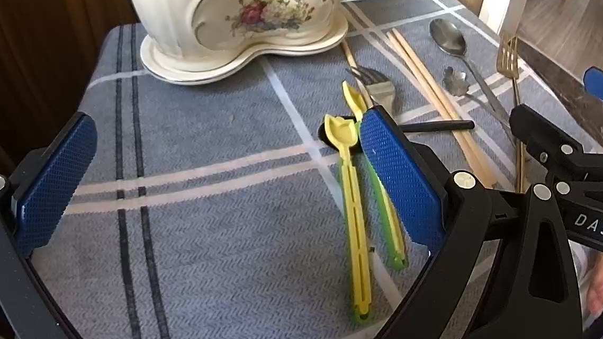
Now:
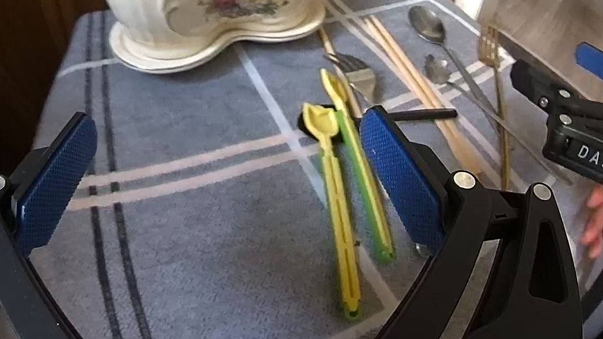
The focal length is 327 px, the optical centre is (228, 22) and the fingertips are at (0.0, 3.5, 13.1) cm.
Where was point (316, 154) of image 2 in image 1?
[335, 163]
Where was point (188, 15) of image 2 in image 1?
[216, 29]
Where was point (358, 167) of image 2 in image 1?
[374, 177]
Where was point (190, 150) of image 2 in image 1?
[215, 158]
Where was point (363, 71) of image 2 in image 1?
[384, 84]
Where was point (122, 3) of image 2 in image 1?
[152, 19]
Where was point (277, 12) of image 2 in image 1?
[301, 27]
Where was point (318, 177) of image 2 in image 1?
[337, 185]
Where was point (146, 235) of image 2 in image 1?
[170, 237]
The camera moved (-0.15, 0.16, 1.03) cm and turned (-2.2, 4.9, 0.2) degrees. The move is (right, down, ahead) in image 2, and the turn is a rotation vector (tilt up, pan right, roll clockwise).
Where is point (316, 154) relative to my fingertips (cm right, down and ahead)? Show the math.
Same point in image 1: (335, 163)
Lens distortion: too large to triangulate
Depth by eye ≈ 18.7 cm
Right of the camera ≈ 5.5 cm
Down from the camera ≈ 8.2 cm
Offset = (right, down, depth) − fingertips = (5.5, 8.2, 18.7) − (0.0, 3.5, 13.1) = (5.5, 4.7, 5.6) cm
Between the fingers? no
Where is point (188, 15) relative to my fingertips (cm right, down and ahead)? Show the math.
Same point in image 1: (216, 29)
Lens distortion: small
Without the rotation = (216, 29) rotated by (2.2, -4.9, -0.2) degrees = (188, 17)
Parallax in y = 17 − 15 = 2 px, too small to triangulate
Depth by eye ≈ 21.4 cm
Right of the camera = (x − centre x) × depth / focal length = (188 − 228) × 21.4 / 327 = -2.6 cm
Down from the camera = (y − centre y) × depth / focal length = (15 − 22) × 21.4 / 327 = -0.5 cm
Offset = (right, down, depth) − fingertips = (-2.6, -0.5, 21.4) − (0.0, 3.5, 13.1) = (-2.6, -4.0, 8.3) cm
Between the fingers? no
